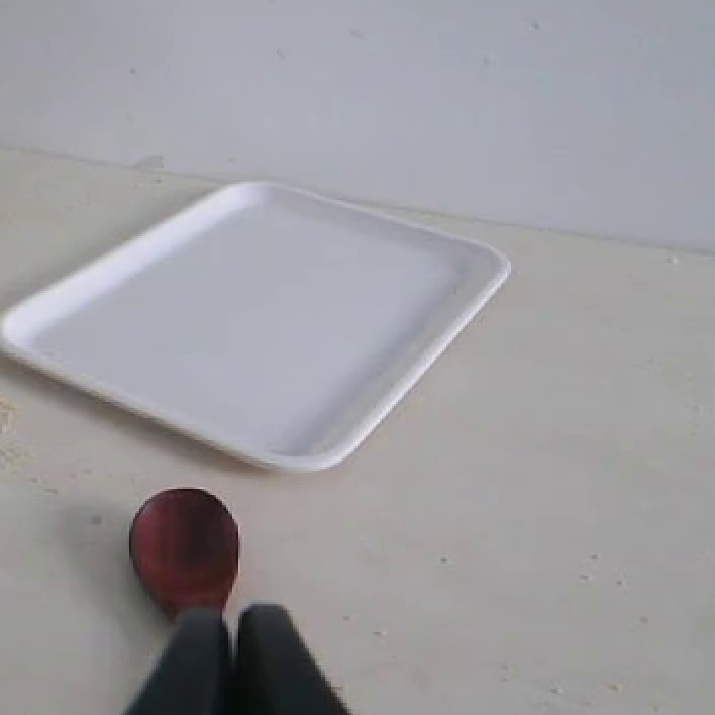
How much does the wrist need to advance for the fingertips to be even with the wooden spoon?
Approximately 9.1 inches.
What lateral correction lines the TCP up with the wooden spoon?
Roughly 0.6 inches to the left for the wooden spoon.
